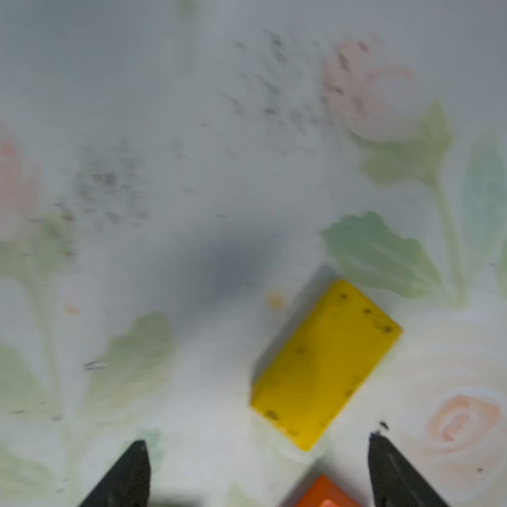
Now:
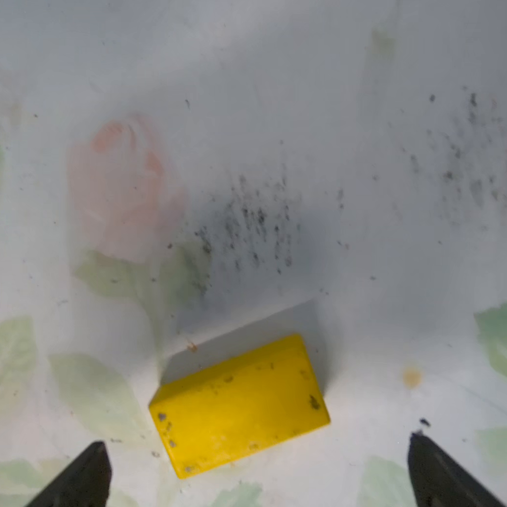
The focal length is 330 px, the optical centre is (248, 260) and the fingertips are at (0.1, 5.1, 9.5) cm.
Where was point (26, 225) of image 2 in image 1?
out of view
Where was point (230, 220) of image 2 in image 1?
[83, 187]
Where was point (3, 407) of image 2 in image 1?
out of view
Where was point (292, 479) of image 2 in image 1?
[187, 418]
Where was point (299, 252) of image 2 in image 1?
[151, 204]
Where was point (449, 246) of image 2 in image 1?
[282, 174]
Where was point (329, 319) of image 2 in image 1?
[190, 261]
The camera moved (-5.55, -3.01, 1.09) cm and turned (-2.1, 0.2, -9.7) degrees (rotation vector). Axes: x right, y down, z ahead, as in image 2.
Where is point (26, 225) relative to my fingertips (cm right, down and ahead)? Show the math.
Match in image 1: out of view, so can't triangulate
Estimated depth ≈ 12.5 cm
Right of the camera = (x - centre x) · depth / focal length = (26 - 248) · 12.5 / 330 = -8.4 cm
Down from the camera = (y - centre y) · depth / focal length = (225 - 260) · 12.5 / 330 = -1.3 cm
From the fingertips = (right, down, depth) - fingertips = (-8.4, -1.3, 12.5) - (0.1, 5.1, 9.5) = (-8.5, -6.4, 3.0) cm
Would closing now pinch that exact spot? no
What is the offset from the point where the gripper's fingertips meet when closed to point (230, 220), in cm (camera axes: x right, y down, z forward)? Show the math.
Match in image 1: (83, 187)
Lens distortion: small
Without the rotation = (83, 187) rotated by (2.1, -0.2, 9.7) degrees = (96, 147)
Disparity in x = 96 - 230 = -134 px
Pixels from centre = 96 - 248 = -152 px
Depth = (focal length · move right - pixels from centre · move ahead) / disparity = (330 · (-5.55) - (-152) · 1.09) / (-134) = (-1831.5 - (-165.68)) / (-134) = -1665.82 / (-134) = 12.4 cm
Right of the camera = (x - centre x) · depth / focal length = (230 - 248) · 12.4 / 330 = -0.7 cm
Down from the camera = (y - centre y) · depth / focal length = (220 - 260) · 12.4 / 330 = -1.5 cm
From the fingertips = (right, down, depth) - fingertips = (-0.7, -1.5, 12.4) - (0.1, 5.1, 9.5) = (-0.8, -6.6, 2.9) cm
Would closing now pinch that exact spot? no
